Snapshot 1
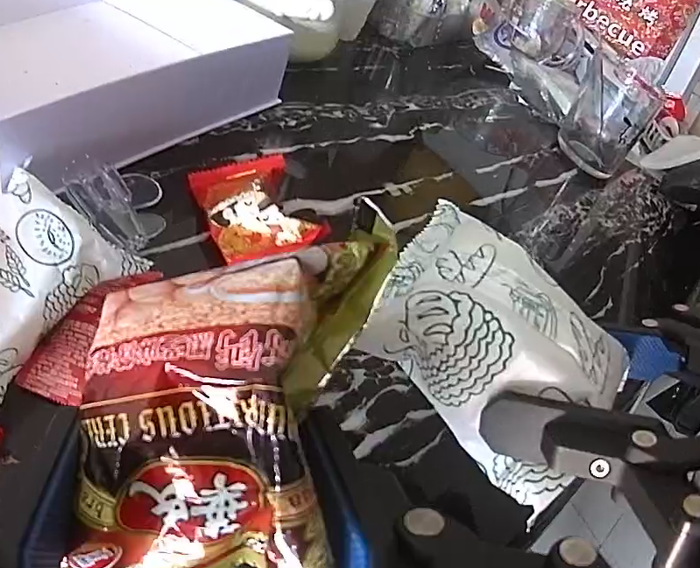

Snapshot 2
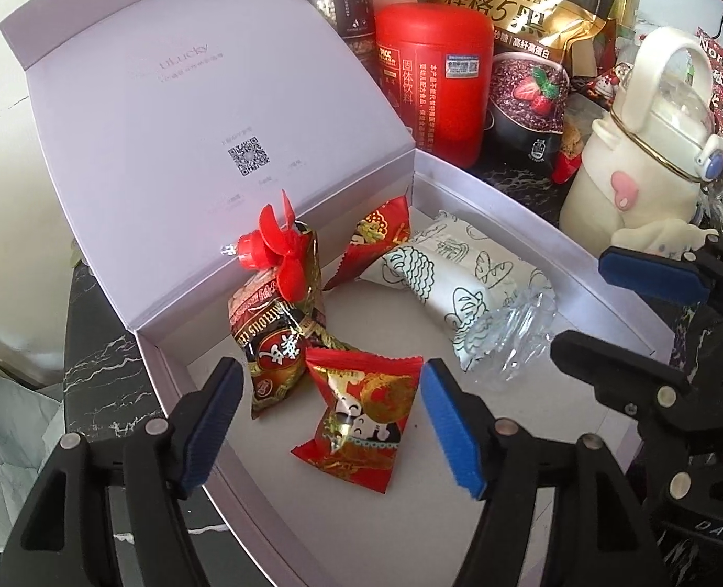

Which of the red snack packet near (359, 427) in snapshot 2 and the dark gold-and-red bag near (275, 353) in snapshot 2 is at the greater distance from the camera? My answer is the dark gold-and-red bag.
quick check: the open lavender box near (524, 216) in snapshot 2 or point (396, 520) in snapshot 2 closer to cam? Point (396, 520) in snapshot 2 is in front.
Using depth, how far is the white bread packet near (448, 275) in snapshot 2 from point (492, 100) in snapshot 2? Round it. Roughly 23 cm in a straight line.
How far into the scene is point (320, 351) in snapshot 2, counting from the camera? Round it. Around 14 cm.
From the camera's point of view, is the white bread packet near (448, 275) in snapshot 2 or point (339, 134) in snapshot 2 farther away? Point (339, 134) in snapshot 2 is the farther one.
